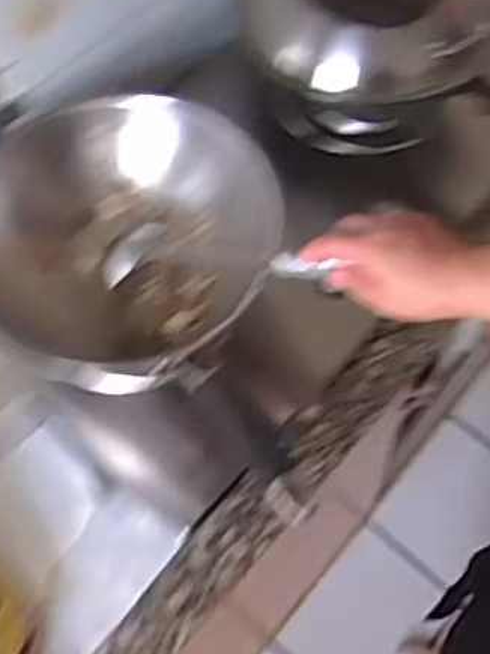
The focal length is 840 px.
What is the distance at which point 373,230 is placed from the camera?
24.91 inches

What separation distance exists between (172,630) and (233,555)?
8.6cm

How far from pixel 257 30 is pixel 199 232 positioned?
25.3 centimetres

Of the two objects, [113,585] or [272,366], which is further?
[272,366]

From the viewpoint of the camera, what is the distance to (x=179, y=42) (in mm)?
931

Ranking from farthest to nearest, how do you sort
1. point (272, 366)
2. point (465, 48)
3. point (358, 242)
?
point (272, 366) > point (465, 48) > point (358, 242)

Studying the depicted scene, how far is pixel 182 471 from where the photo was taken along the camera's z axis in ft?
2.839

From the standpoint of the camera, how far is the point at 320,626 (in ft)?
4.328

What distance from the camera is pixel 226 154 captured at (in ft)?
2.521

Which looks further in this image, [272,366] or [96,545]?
[272,366]

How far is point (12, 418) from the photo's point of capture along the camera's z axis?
0.871m

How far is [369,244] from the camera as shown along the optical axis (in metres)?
0.626

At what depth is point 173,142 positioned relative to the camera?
793 millimetres

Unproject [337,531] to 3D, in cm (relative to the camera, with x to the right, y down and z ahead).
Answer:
(14.2, 30.7, 134.4)

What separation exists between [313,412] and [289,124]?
31.9 cm

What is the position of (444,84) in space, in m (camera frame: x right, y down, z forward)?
(0.199, -0.242, 0.818)

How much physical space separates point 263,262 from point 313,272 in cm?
5.8

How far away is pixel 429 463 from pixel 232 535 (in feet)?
2.008

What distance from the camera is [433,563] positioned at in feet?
4.364

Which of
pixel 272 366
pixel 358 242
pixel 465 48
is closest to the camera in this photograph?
pixel 358 242

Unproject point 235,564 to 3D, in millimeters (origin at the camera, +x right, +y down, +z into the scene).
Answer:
(-9, 221, 834)

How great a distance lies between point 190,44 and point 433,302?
497 millimetres
